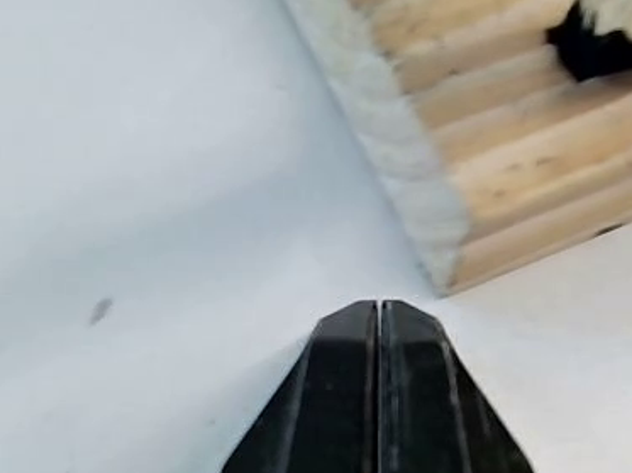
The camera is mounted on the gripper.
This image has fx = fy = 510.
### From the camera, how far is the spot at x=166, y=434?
About 8.8 cm

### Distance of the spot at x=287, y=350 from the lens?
About 9.5 cm

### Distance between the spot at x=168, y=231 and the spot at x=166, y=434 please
About 3.9 cm

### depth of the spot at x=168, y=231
About 10.6 cm

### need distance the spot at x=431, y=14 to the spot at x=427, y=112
About 2.2 cm

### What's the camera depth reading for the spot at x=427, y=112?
About 8.6 cm

